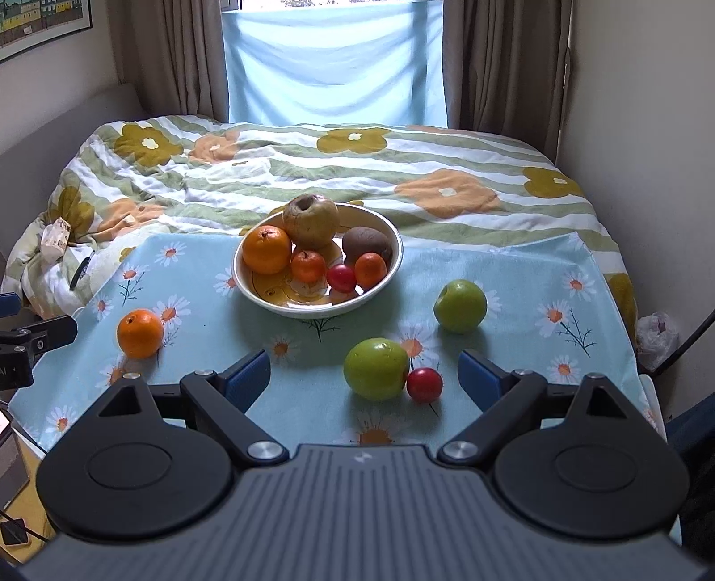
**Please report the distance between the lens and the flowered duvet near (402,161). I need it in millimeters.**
1026

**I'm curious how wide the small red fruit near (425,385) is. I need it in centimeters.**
3.1

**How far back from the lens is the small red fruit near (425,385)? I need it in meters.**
0.260

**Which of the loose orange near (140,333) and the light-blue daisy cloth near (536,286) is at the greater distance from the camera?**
light-blue daisy cloth

